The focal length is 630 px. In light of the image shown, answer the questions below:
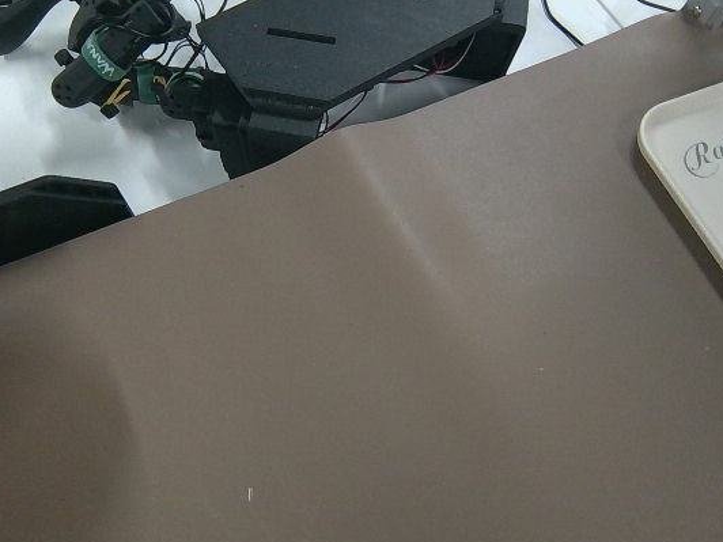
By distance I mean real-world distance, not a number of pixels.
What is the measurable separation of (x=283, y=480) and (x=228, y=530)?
3.9 centimetres

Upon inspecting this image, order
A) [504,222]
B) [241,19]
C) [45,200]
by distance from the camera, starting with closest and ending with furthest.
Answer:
1. [45,200]
2. [504,222]
3. [241,19]

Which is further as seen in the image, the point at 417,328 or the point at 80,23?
the point at 80,23

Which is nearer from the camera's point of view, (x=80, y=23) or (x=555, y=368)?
(x=555, y=368)

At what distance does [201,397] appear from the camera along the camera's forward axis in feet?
1.26

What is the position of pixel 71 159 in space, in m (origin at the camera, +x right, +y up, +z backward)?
(-0.264, 0.102, -0.573)

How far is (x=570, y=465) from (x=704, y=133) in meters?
0.27

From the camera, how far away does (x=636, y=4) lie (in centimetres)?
67.4

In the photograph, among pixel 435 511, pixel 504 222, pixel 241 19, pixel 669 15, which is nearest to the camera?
pixel 435 511

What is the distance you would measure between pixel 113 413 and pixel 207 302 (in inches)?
3.42

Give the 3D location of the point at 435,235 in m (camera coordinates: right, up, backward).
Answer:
(0.051, 0.024, -0.433)

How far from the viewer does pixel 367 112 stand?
603mm

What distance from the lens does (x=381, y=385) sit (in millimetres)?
390

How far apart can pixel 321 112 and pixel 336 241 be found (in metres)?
0.10

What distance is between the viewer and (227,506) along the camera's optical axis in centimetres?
36.0

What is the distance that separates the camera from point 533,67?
0.50 metres

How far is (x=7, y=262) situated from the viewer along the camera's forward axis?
1.402 ft

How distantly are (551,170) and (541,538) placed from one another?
24.7 cm

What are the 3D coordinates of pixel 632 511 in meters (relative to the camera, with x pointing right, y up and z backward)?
(0.155, -0.138, -0.364)

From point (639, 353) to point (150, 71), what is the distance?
464 millimetres

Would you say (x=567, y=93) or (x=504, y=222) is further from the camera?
(x=567, y=93)

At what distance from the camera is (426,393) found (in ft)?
1.27

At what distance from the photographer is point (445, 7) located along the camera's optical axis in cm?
49.1
